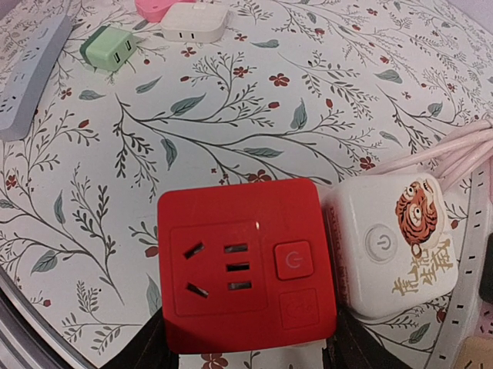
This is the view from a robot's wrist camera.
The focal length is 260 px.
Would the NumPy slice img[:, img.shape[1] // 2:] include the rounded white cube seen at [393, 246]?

yes

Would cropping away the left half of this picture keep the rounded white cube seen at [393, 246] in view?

yes

